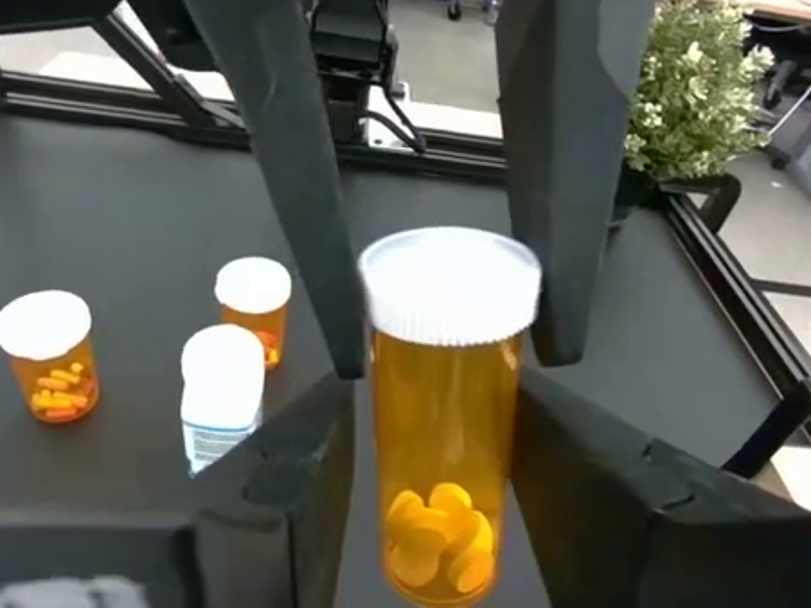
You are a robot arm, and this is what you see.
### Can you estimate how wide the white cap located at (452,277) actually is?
24 mm.

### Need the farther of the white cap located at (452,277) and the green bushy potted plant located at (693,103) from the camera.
The green bushy potted plant.

